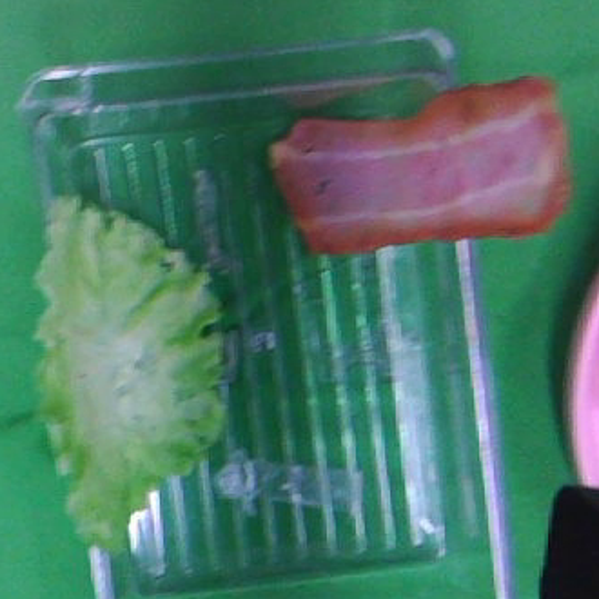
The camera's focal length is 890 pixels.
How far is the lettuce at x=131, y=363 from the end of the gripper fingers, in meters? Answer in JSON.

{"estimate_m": 0.199}

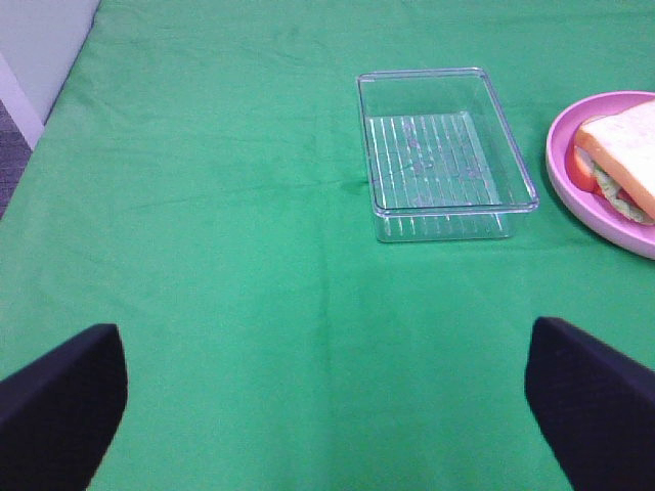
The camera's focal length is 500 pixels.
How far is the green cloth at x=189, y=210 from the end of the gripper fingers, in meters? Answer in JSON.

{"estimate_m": 0.376}

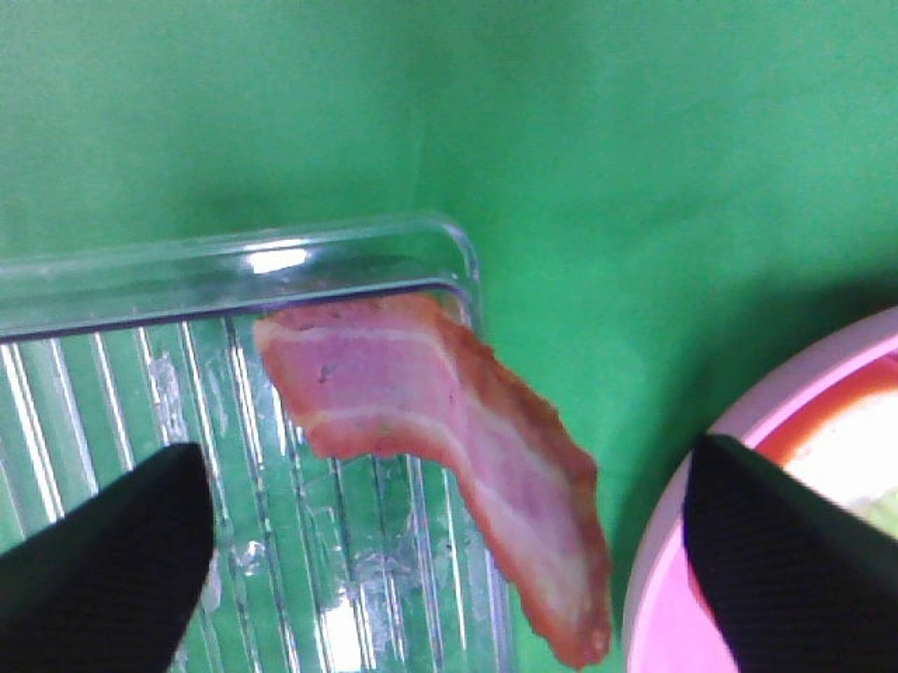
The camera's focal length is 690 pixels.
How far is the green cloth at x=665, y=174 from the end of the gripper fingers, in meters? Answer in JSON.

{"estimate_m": 0.113}

